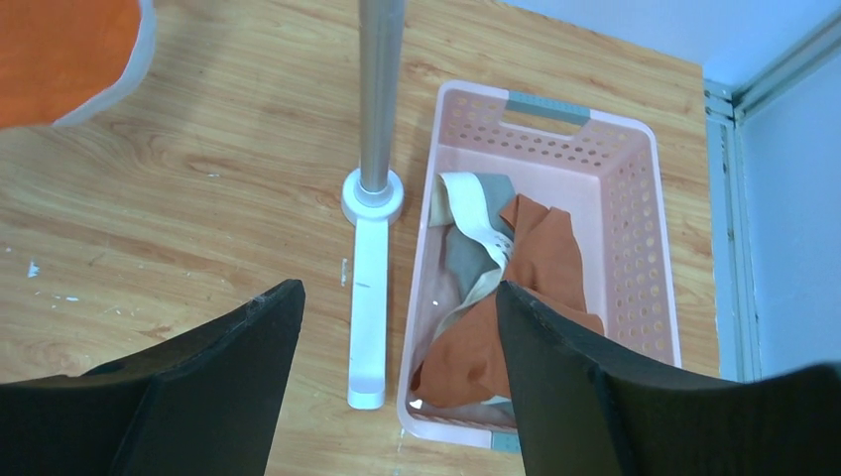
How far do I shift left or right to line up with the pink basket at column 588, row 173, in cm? Right by 19.3 cm
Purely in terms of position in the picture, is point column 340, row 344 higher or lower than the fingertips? Lower
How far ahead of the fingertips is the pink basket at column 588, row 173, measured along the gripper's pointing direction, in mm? 272 mm
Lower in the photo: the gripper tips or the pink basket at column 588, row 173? The gripper tips
